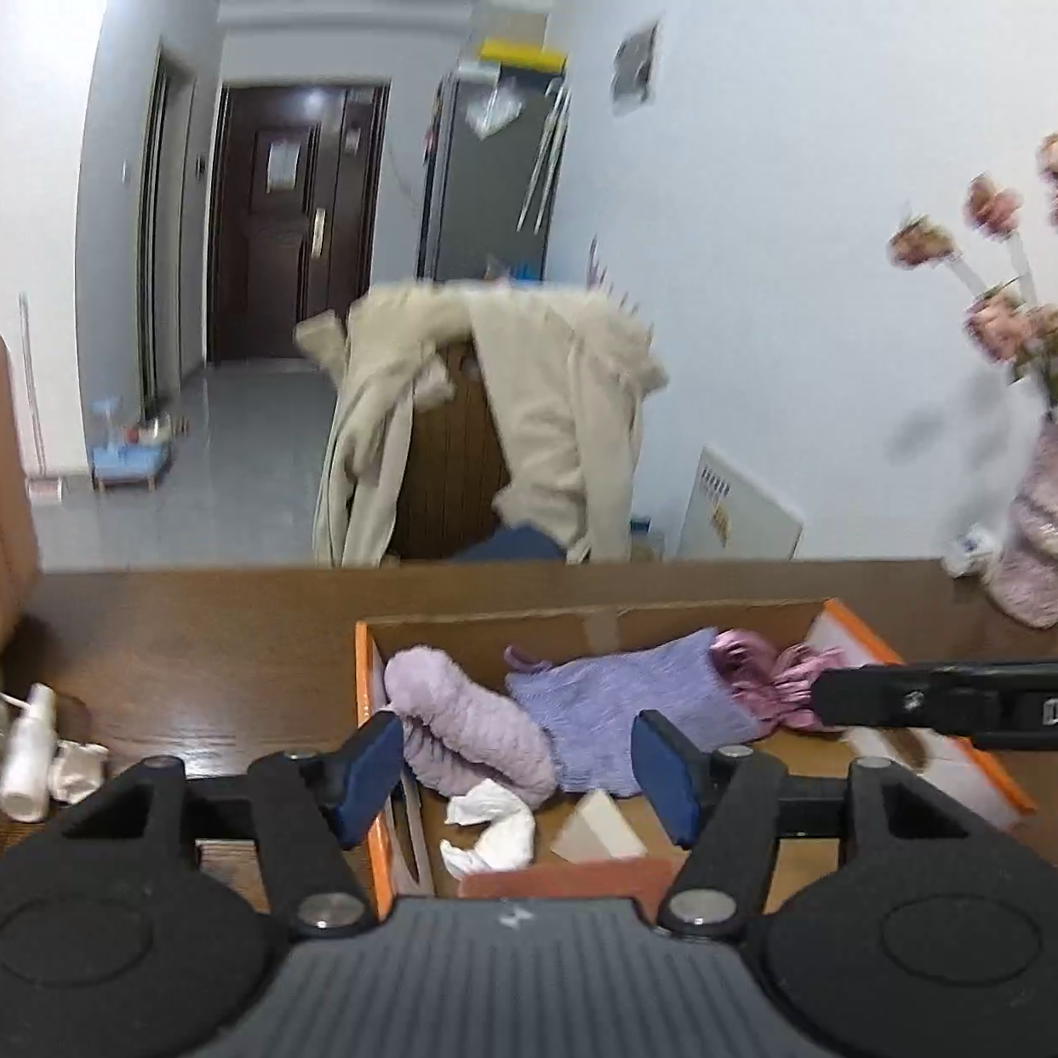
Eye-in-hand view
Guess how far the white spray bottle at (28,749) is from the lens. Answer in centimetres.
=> 26.1 cm
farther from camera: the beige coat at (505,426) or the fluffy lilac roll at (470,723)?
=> the beige coat
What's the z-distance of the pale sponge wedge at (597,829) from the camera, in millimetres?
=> 280 mm
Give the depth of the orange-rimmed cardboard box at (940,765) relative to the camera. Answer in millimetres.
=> 311 mm
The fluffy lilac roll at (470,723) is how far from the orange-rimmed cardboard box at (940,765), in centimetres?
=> 28.3 cm
